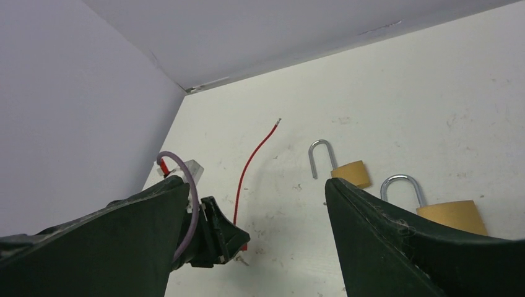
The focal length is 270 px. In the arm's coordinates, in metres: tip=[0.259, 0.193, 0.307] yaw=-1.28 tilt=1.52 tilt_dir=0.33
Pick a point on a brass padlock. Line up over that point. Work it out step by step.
Brass padlock: at (456, 215)
Spot straight below the gripper: (381, 277)
Gap right in the picture: about 0.110 m
Gap up in the picture: about 0.059 m
Picture right, in the arm's axes = (cos(yaw), sin(yaw)) = (cos(-1.28), sin(-1.28)) = (0.287, -0.958)
Picture up, in the arm's axes = (-sin(yaw), cos(yaw)) = (0.958, 0.287)
Move = gap right * picture right + gap up * picture up = 0.110 * (0.287, -0.958) + 0.059 * (0.958, 0.287) = (0.088, -0.088) m
Target = tip + move = (0.259, 0.193) + (0.088, -0.088) = (0.347, 0.105) m
Length of the move = sqrt(0.088^2 + (-0.088)^2) = 0.124 m
Lined up to begin with (within 0.02 m)? 0.124 >= 0.02, so no
